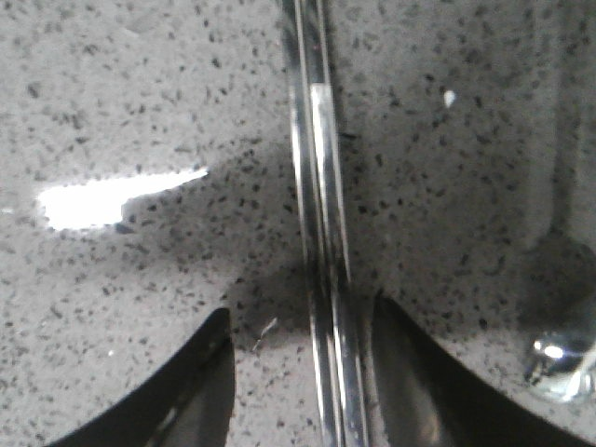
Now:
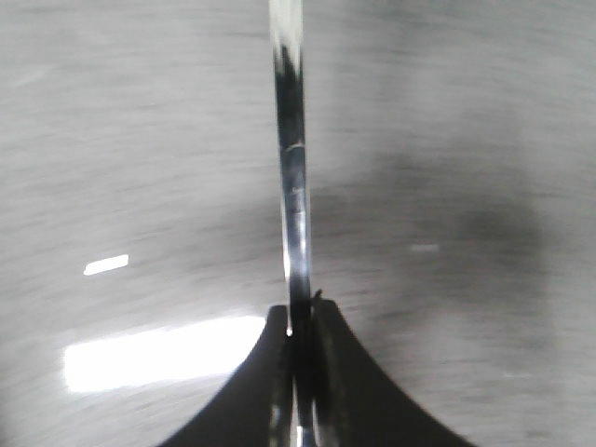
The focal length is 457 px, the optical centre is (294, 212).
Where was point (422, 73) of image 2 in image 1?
out of view
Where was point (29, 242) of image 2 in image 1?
out of view
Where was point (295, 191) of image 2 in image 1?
moved
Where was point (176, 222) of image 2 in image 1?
[20, 30]
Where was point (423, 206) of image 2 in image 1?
[463, 18]
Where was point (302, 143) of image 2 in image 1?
moved
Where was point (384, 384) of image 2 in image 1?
on the gripper
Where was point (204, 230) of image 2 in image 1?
[72, 48]
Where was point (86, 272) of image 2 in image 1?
out of view
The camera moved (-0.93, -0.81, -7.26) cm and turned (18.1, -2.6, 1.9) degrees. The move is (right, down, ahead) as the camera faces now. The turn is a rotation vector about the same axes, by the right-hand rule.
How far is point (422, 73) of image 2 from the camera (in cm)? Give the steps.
Match in image 1: out of view, so can't triangulate
Depth ≈ 18.1 cm
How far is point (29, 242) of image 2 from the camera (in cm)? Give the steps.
Match in image 1: out of view, so can't triangulate
Depth ≈ 18.9 cm
